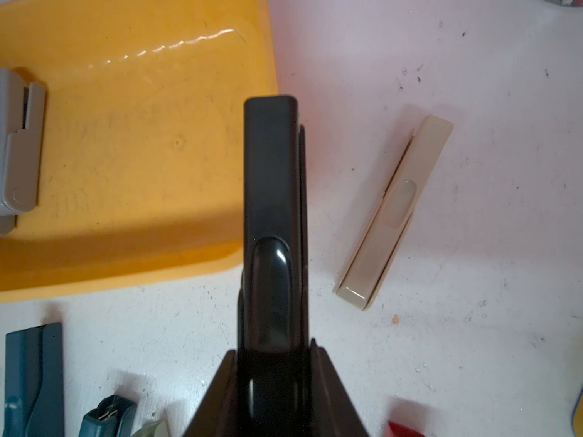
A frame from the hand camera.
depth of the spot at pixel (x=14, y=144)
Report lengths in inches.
~9.8 inches.

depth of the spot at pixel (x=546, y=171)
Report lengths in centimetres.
~21.4 centimetres.

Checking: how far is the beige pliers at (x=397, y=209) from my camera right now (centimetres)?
~19.1 centimetres.

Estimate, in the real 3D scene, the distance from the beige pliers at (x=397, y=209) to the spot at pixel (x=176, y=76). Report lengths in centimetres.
~25.2 centimetres.

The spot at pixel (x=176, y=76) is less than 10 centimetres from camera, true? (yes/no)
No.

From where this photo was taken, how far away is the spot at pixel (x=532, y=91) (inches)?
~8.8 inches.

